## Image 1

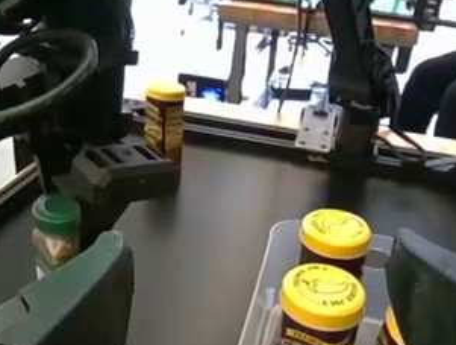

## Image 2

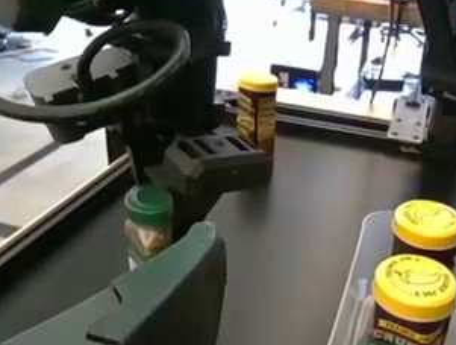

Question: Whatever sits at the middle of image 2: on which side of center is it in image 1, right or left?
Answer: left

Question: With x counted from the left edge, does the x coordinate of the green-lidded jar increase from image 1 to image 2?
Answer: yes

